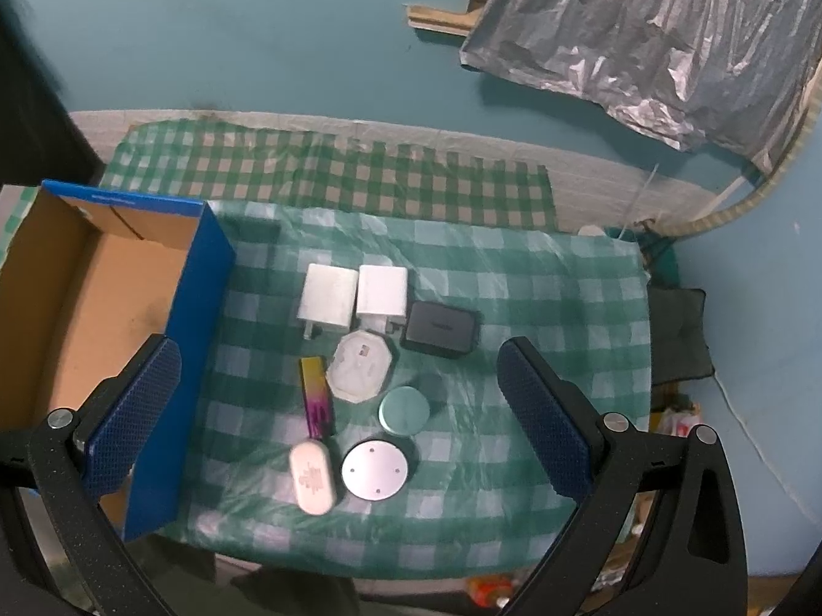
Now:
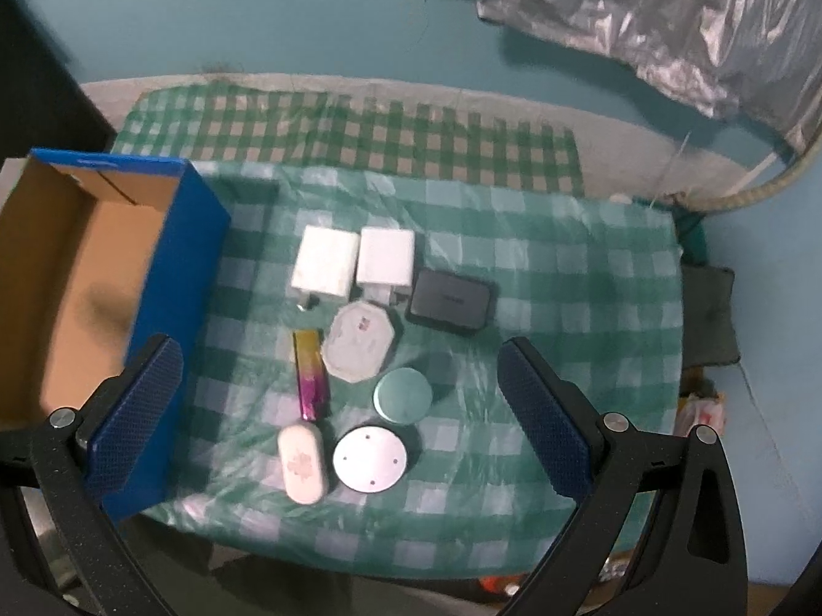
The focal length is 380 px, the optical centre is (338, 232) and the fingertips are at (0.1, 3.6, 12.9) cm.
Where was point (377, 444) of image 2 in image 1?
[381, 456]
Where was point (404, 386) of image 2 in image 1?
[404, 401]
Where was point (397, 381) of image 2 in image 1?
[398, 397]
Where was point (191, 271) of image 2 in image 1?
[203, 304]
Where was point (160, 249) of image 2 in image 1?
[181, 286]
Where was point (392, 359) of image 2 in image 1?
[390, 380]
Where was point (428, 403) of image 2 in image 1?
[426, 416]
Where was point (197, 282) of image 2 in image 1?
[207, 314]
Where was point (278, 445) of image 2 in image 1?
[289, 461]
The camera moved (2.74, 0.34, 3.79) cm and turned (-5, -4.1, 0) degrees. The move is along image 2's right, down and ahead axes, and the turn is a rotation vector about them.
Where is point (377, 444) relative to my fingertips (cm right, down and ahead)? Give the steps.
In image 1: (381, 456)
Lens distortion: too large to triangulate
Depth ≈ 26.1 cm
Right of the camera ≈ 3.0 cm
Down from the camera ≈ 16.5 cm
From the fingertips = (right, down, depth) - fingertips = (3.0, 16.5, 26.1) - (0.1, 3.6, 12.9) = (2.9, 12.9, 13.2) cm
Between the fingers? no
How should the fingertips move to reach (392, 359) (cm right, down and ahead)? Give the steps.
In image 1: (390, 380)
Lens distortion: small
Corrected for the turn = (390, 380) rotated by (5, 4.1, 0) degrees = (416, 345)
Parallax in x = 416 - 392 = 24 px
Pixels from centre = 416 - 338 = 78 px
Depth = (focal length × move right - pixels from centre × move ahead) / parallax = (380 × 2.74 - 78 × 3.79) / 24 = (1041.2 - 295.62) / 24 = 745.58 / 24 = 31.1 cm
Right of the camera ≈ 4.6 cm
Down from the camera ≈ 10.8 cm
From the fingertips = (right, down, depth) - fingertips = (4.6, 10.8, 31.1) - (0.1, 3.6, 12.9) = (4.5, 7.2, 18.2) cm
Between the fingers? no
